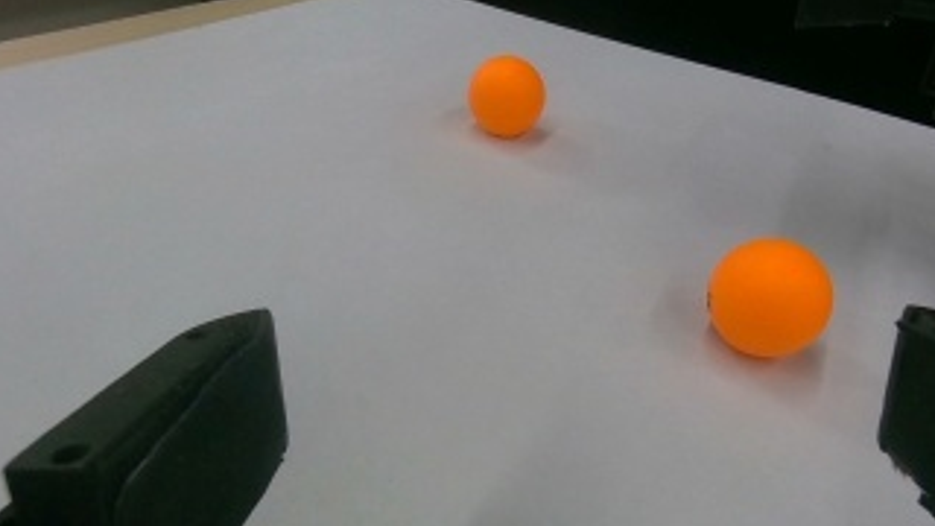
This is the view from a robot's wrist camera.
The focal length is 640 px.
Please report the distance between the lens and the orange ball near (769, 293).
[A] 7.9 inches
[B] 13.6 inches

[A] 7.9 inches

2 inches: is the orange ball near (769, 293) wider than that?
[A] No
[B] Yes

[A] No

